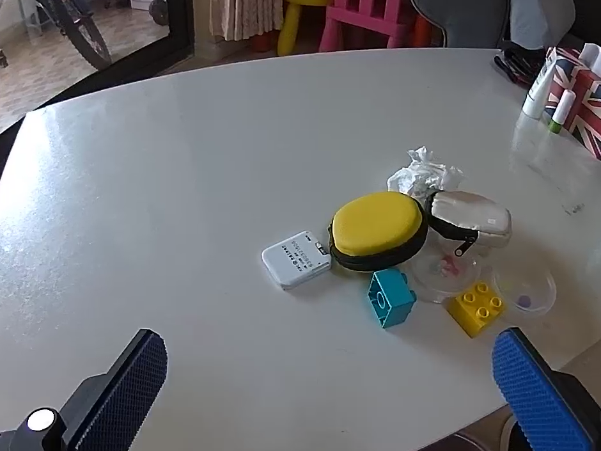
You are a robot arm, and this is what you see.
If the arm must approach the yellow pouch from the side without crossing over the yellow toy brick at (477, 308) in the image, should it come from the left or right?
left
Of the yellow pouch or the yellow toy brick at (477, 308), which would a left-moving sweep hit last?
the yellow pouch
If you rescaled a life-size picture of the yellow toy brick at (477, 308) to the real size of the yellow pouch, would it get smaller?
no
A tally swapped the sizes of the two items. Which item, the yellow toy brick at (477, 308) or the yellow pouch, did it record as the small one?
the yellow pouch
